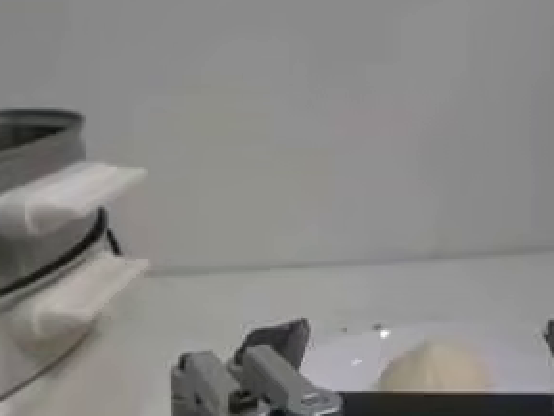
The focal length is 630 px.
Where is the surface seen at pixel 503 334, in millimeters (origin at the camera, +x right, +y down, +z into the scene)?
(199, 112, 531)

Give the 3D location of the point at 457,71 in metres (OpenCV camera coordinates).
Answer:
(0.185, -0.140, 0.620)

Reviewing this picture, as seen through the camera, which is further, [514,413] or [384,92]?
[384,92]

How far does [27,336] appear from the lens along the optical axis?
372mm

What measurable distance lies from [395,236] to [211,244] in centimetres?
20.7

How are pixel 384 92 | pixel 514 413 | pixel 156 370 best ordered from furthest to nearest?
pixel 384 92, pixel 156 370, pixel 514 413

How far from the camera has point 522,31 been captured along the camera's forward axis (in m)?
0.60

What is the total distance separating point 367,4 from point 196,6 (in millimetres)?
172

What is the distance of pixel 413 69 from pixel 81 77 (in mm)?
347

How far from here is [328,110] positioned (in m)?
0.66

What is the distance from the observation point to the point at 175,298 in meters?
0.71

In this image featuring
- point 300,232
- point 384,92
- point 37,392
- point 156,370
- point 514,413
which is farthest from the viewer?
point 300,232

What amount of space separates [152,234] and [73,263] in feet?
1.12

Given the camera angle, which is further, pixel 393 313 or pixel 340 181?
pixel 340 181

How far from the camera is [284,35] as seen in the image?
2.102 ft

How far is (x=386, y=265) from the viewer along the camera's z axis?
711mm

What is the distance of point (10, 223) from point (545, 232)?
0.54 meters

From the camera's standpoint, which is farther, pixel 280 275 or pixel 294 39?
pixel 280 275

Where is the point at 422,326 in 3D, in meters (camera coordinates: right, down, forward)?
(0.133, 0.108, 0.561)

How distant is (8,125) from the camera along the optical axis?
0.53 m

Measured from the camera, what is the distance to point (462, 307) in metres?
0.60

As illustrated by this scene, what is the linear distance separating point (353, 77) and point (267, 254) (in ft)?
0.73

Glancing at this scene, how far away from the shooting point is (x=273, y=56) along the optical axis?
65.0 centimetres
